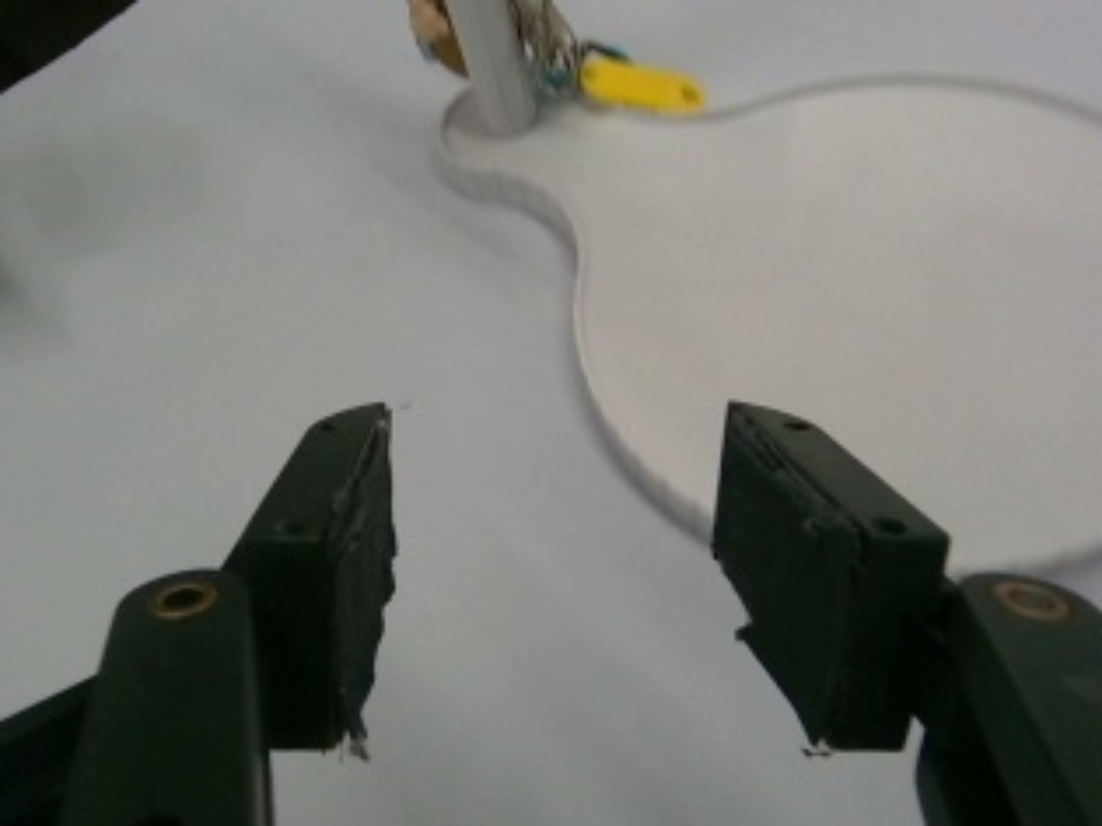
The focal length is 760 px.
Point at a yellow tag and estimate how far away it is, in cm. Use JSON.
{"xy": [641, 85], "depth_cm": 27.1}
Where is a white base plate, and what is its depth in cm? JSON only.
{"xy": [942, 330], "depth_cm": 19.9}
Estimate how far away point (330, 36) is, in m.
0.37
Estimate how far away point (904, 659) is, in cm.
7.3
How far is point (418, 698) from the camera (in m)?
0.20
